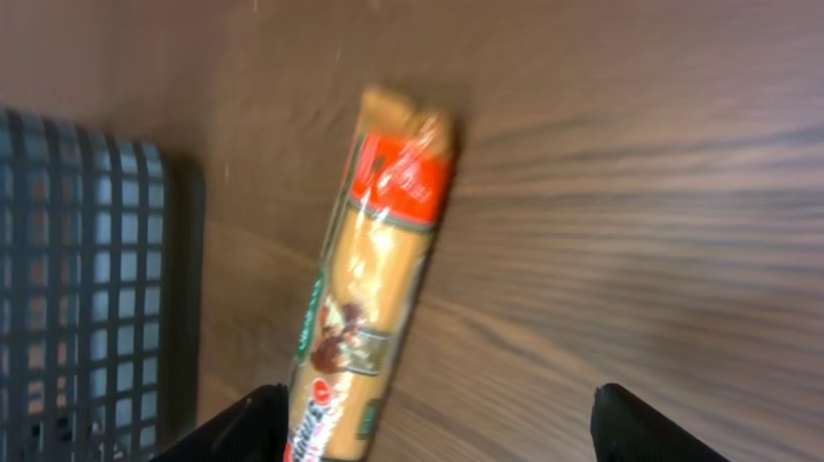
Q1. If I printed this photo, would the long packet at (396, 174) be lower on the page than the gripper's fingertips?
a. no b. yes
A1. a

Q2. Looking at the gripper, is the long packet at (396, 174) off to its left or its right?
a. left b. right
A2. a

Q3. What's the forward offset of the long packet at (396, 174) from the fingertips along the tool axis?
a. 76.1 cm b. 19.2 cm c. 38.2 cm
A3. b

